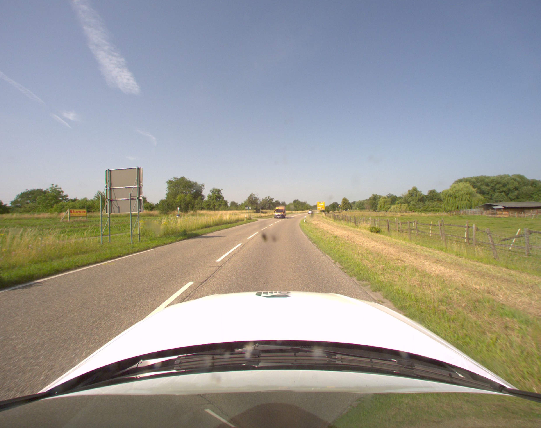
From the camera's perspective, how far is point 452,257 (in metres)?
8.83

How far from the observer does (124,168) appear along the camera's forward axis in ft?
37.5

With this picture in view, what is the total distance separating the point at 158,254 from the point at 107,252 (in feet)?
5.47

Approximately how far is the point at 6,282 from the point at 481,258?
14884 mm

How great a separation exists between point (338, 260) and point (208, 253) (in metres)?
4.66

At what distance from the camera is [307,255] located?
7.44 metres

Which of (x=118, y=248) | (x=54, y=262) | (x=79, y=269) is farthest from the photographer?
(x=118, y=248)

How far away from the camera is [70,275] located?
530 centimetres

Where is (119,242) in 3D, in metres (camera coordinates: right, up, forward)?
(-7.63, -1.41, 10.77)

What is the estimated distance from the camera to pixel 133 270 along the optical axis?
5.72 m

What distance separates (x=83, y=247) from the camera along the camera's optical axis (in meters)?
8.67

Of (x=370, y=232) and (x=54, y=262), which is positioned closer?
(x=54, y=262)

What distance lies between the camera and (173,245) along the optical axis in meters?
10.1

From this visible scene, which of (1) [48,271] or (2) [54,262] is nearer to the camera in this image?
(1) [48,271]

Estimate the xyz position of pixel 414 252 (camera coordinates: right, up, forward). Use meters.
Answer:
(6.57, -1.75, 9.74)

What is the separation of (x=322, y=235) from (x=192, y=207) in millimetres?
50889

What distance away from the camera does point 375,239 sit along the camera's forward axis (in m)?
14.1

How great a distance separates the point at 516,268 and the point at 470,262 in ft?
3.81

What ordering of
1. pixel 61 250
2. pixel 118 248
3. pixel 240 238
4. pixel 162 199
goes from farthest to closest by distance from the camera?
pixel 162 199
pixel 240 238
pixel 118 248
pixel 61 250

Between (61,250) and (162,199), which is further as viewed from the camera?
(162,199)

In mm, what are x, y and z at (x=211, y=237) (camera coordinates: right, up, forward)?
(-3713, -1467, 13363)

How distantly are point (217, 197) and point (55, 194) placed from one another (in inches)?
2116

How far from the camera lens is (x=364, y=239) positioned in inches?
502
